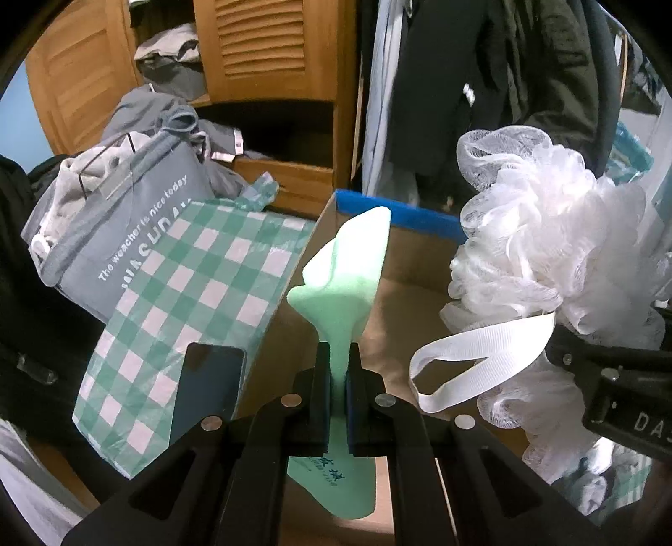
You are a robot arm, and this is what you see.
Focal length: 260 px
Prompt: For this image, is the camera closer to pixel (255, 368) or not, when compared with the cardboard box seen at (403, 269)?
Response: Yes

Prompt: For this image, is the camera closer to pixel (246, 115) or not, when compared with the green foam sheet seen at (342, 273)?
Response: No

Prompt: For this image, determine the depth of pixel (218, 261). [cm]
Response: Somewhere near 32.2 cm.

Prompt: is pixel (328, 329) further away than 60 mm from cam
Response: Yes

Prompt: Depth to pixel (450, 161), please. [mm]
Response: 453 mm, roughly.

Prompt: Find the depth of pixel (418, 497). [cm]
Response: 3.9 cm, roughly.

